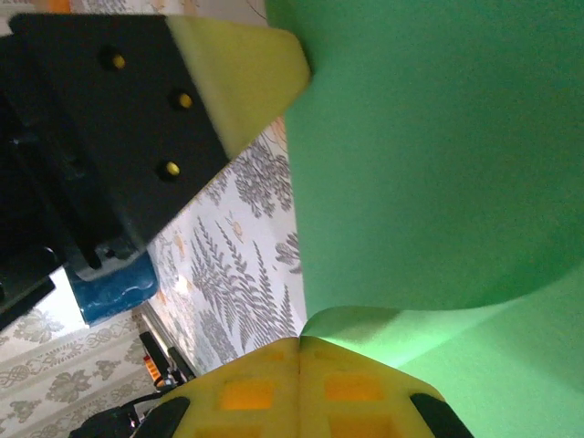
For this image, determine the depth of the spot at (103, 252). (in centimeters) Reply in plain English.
The spot at (103, 252) lies at roughly 10 cm from the camera.
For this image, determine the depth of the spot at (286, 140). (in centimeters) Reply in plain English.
The spot at (286, 140) lies at roughly 13 cm from the camera.
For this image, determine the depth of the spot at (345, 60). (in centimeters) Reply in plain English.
The spot at (345, 60) lies at roughly 10 cm from the camera.
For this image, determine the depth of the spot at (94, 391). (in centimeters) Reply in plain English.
The spot at (94, 391) lies at roughly 68 cm from the camera.
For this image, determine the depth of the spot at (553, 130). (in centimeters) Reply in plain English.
The spot at (553, 130) lies at roughly 6 cm from the camera.
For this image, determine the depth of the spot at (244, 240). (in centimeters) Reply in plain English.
The spot at (244, 240) lies at roughly 19 cm from the camera.
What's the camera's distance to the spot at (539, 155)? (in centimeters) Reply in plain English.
The distance from the camera to the spot at (539, 155) is 7 cm.
